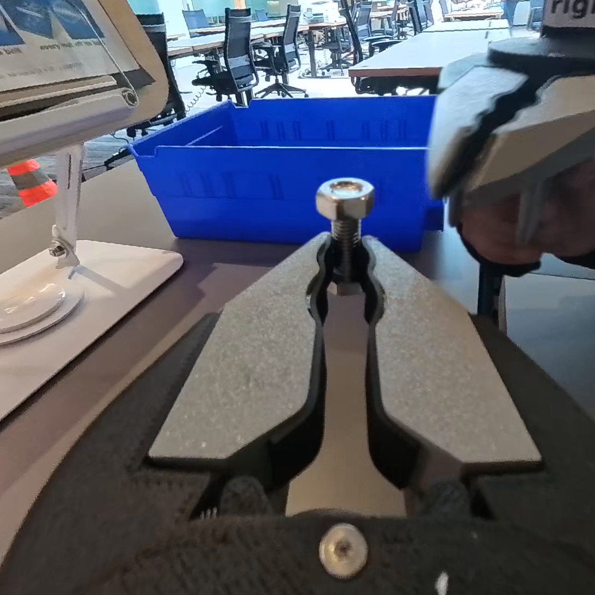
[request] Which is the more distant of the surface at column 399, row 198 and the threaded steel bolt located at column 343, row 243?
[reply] the surface at column 399, row 198
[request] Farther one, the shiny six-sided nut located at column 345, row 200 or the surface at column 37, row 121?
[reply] the surface at column 37, row 121
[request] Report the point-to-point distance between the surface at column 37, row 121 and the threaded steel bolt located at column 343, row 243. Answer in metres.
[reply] ~0.224 m
